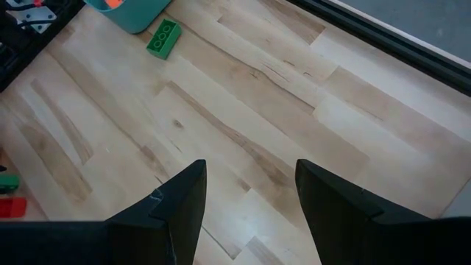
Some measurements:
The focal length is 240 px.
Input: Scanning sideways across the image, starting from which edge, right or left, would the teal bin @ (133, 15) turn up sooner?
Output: left
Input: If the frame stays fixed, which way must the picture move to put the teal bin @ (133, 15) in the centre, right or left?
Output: right
